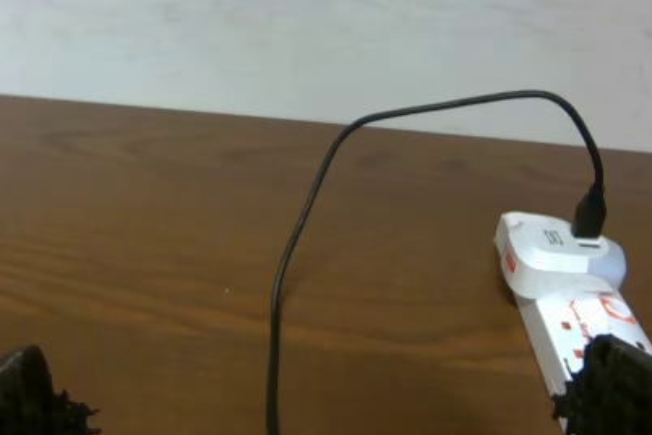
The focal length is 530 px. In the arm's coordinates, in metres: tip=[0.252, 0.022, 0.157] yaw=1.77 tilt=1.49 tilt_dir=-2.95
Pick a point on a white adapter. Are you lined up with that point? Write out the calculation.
White adapter: pixel (561, 268)
Where the gripper would land if it went straight down: below the picture
Error right in the picture ≈ 0.157 m
Error up in the picture ≈ 0.194 m
Picture right, in the arm's axes = (cos(yaw), sin(yaw)) = (cos(1.77), sin(1.77)) = (-0.198, 0.980)
Picture up, in the arm's axes = (-sin(yaw), cos(yaw)) = (-0.980, -0.198)
Move = error right × picture right + error up × picture up = 0.157 × (-0.198, 0.980) + 0.194 × (-0.980, -0.198) = (-0.221, 0.115) m
Target = tip + move = (0.252, 0.022) + (-0.221, 0.115) = (0.031, 0.137) m
Distance to move = √((-0.221)² + 0.115²) = 0.249 m
Lined up (within 0.02 m)? 0.249 ≥ 0.02, so no
